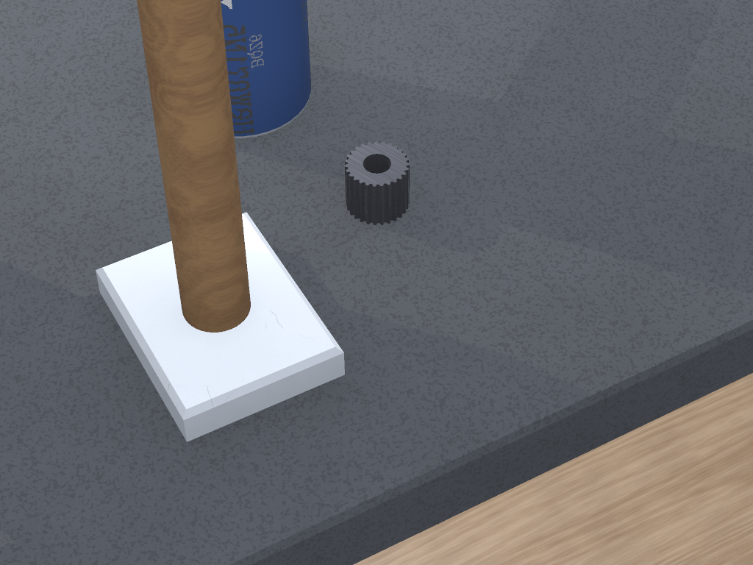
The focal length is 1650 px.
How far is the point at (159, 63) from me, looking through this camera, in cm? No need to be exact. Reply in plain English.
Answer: Around 45 cm.
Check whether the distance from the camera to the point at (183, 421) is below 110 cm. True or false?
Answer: True
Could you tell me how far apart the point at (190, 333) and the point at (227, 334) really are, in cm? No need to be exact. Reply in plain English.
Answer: It's about 1 cm.
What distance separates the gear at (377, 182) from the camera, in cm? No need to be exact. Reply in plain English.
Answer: The depth is 57 cm.
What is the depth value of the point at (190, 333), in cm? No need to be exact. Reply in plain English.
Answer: Estimated at 53 cm.
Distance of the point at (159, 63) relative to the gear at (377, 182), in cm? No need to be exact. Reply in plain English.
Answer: Estimated: 14 cm.
